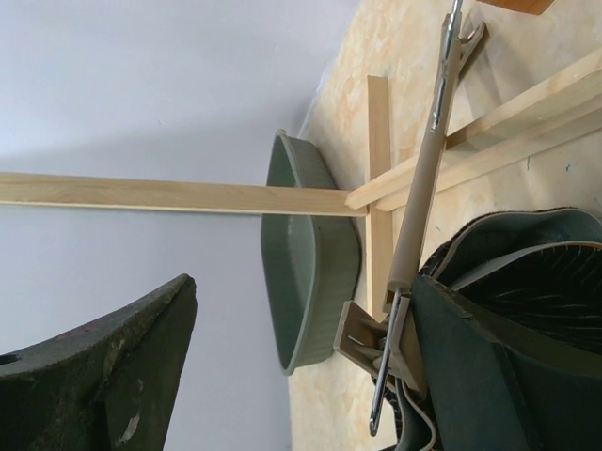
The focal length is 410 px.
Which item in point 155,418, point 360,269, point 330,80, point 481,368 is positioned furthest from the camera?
point 330,80

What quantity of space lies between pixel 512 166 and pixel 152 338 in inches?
8.98

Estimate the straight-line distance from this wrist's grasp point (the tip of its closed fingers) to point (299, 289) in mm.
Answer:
560

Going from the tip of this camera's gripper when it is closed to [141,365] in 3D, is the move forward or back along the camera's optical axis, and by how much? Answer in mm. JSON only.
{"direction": "back", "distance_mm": 49}

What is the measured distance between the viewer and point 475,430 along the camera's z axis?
92 mm

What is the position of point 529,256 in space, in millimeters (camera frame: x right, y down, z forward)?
(87, 12, 151)

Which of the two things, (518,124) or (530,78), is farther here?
(530,78)

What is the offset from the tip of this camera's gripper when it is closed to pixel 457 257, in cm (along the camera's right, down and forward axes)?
(6.1, -0.8, 1.4)

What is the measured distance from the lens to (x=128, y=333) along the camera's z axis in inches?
3.69

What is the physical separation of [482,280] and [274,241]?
0.647m

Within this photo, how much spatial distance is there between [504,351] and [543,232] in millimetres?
122

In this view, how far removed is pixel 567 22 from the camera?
8.26 inches

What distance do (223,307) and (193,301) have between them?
764 mm

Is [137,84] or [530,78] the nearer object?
[530,78]

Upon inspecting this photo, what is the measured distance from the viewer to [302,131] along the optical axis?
75.5 centimetres

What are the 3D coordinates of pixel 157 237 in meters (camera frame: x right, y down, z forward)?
(-0.317, 0.026, 0.913)

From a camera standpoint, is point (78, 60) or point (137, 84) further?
point (137, 84)

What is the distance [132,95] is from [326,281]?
1.486 ft

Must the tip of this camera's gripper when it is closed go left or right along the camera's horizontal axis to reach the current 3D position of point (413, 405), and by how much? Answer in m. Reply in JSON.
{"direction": "right", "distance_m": 0.036}

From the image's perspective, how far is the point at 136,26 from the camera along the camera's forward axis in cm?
54.2

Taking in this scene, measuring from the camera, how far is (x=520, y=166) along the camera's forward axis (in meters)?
0.239

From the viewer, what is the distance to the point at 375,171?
403mm

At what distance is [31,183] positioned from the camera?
32.8cm

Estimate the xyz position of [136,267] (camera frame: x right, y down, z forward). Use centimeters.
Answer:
(-34.7, 8.9, 87.4)

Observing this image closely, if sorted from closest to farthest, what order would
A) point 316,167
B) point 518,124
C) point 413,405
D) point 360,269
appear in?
point 413,405, point 518,124, point 360,269, point 316,167

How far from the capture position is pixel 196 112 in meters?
0.701

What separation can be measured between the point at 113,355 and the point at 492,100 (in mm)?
269
